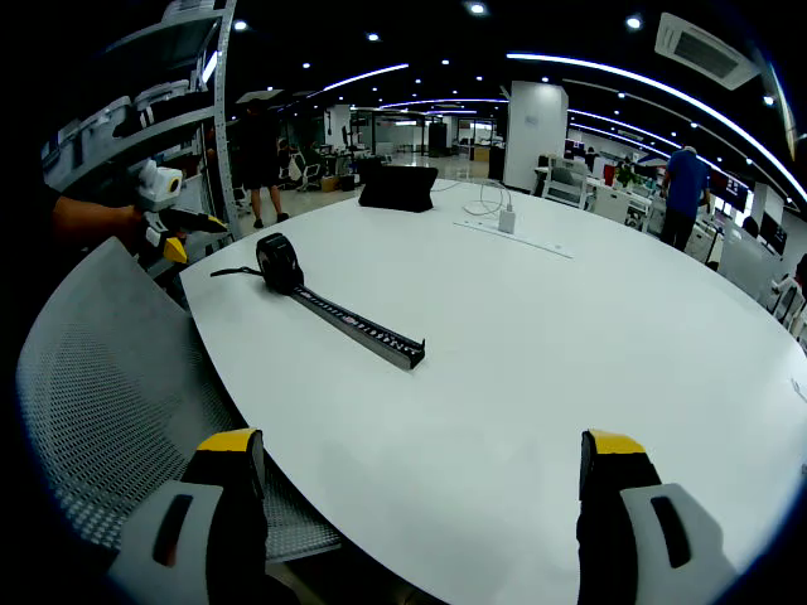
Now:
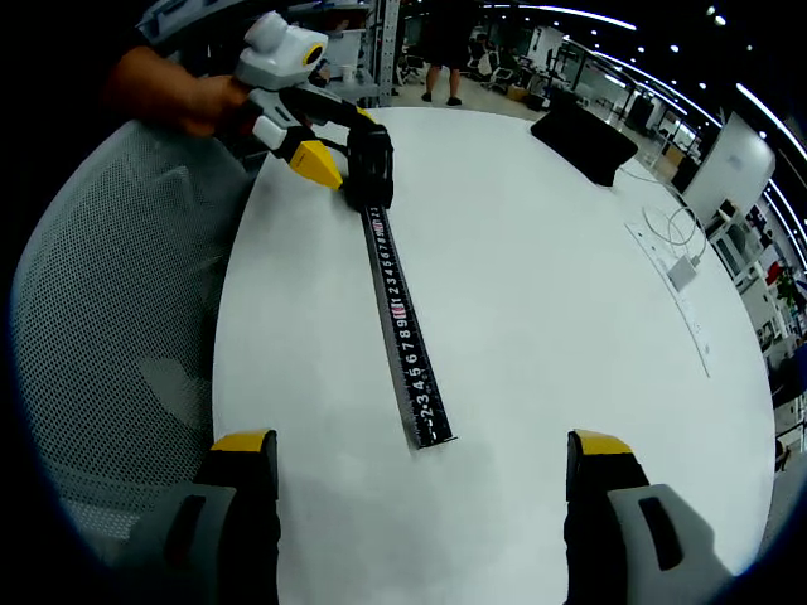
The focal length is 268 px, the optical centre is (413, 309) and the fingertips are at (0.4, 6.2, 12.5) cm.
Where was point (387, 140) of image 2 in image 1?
[285, 240]
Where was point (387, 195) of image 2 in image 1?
[300, 279]
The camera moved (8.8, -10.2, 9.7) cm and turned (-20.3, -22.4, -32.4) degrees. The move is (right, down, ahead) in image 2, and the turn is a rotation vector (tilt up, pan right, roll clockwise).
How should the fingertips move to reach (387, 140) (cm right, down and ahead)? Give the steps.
Match in image 1: (285, 240)
Lens distortion: too large to triangulate
Depth ≈ 23.0 cm
Right of the camera ≈ -2.6 cm
Down from the camera ≈ -17.0 cm
Offset = (right, down, depth) - fingertips = (-2.6, -17.0, 23.0) - (0.4, 6.2, 12.5) = (-3.0, -23.2, 10.5) cm
Between the fingers? no
